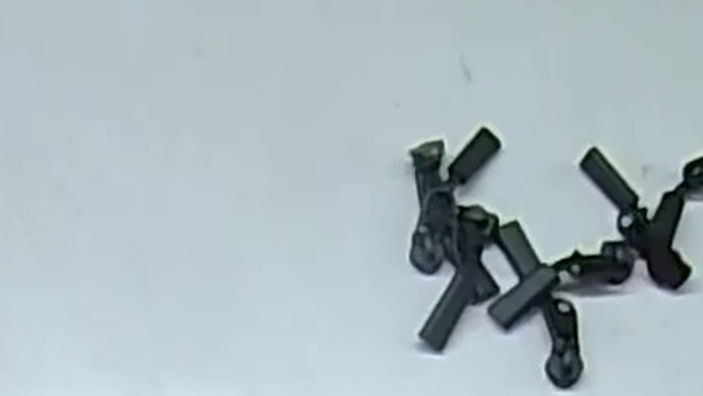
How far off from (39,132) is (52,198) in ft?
0.091

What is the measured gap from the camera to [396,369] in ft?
1.152

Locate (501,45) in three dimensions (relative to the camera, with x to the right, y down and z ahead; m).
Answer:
(0.053, -0.054, 0.420)

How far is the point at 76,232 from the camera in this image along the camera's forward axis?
37.4 centimetres

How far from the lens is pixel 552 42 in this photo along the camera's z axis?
42.1 centimetres

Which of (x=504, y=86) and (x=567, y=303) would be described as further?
(x=504, y=86)

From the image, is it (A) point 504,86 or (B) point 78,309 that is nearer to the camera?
(B) point 78,309

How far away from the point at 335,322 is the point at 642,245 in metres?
0.101

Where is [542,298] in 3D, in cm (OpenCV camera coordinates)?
(6.0, 3.2, 36.2)

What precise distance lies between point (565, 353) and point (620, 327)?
0.022m

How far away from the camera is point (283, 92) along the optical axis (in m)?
0.409

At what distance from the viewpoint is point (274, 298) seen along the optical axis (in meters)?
0.364

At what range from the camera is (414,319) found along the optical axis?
35.9cm

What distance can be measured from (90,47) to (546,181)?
17.0 cm

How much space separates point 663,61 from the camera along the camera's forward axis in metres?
0.418

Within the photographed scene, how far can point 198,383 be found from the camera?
1.138 ft

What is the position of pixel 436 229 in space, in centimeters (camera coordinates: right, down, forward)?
(2.7, 1.0, 36.9)

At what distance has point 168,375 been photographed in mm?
348

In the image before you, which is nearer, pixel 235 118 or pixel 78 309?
pixel 78 309

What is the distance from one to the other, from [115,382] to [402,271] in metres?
0.098

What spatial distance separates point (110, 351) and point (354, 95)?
0.127 m
